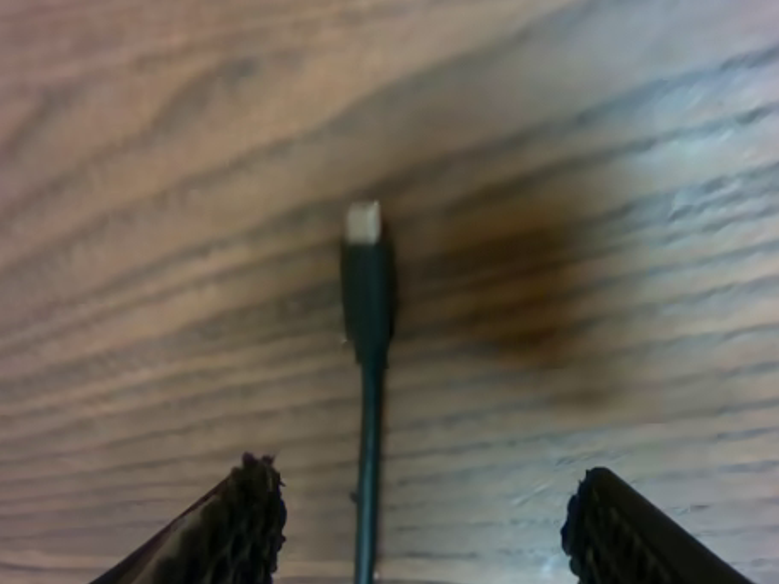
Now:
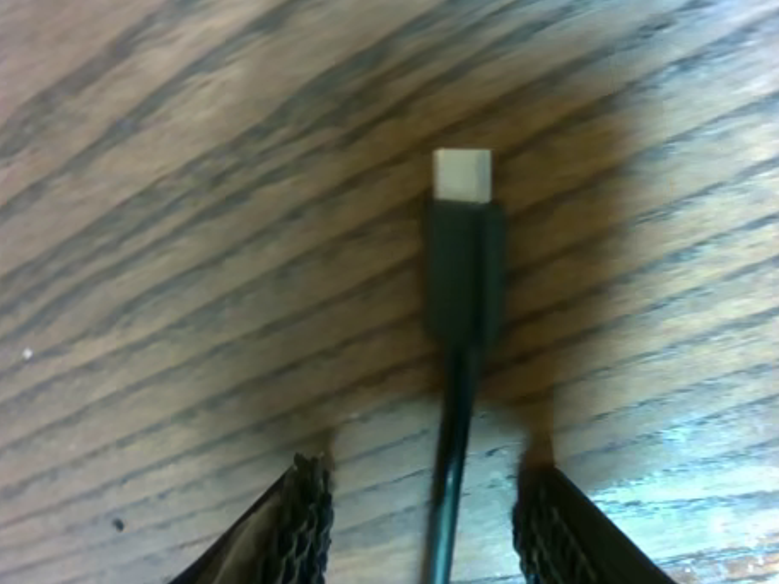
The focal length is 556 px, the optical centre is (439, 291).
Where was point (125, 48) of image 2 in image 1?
[518, 141]
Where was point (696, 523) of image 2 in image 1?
out of view
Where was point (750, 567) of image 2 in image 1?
out of view
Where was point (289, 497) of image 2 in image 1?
on the gripper
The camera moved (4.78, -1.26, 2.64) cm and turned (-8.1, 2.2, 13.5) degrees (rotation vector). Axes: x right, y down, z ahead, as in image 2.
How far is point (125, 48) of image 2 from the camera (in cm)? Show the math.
In image 1: (518, 141)
Lens distortion: small
With the camera's turn undone = (518, 141) rotated by (8.1, -2.2, -13.5) degrees = (452, 41)
Disparity in x = 452 - 125 = 327 px
Pixels from centre = 452 - 439 = 13 px
Depth = (focal length * move right - pixels from centre * move ahead) / disparity = (556 * 4.78 - 13 * 2.64) / 327 = (2657.68 - 34.32) / 327 = 2623.36 / 327 = 8.0 cm
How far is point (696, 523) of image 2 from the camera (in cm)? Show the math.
In image 1: out of view, so can't triangulate
Depth ~ 9.5 cm
